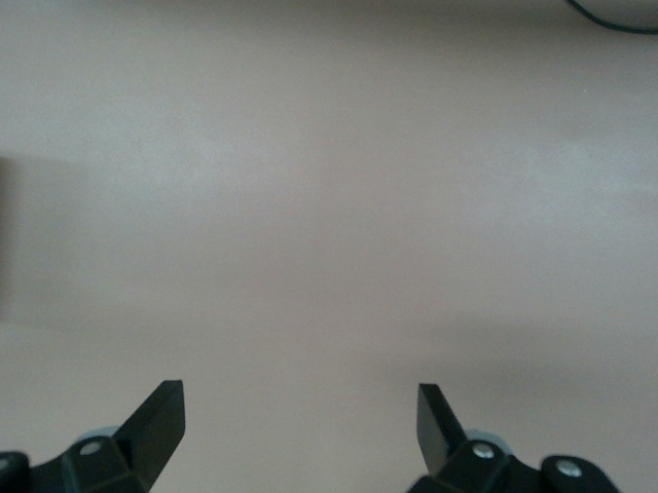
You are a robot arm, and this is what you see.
How far into the scene is point (296, 148), counting from the camera, in cm? A rough figure will do. Digits only.
58
How far into the scene is point (332, 443), counting from the camera, in cm? A rough figure will do. Digits only.
60
How far into the scene is point (345, 337), counting from the camera, in cm? A rough figure will do. Digits only.
59
How far into the scene is point (143, 103), counting from the camera, in cm? A rough figure will do. Digits only.
57
How far into the scene is point (481, 64), counting from the camera, in cm? A rough figure will do. Digits only.
57
How far into the scene is point (230, 58), counting from the camera, in cm? A rough figure will do. Digits only.
57
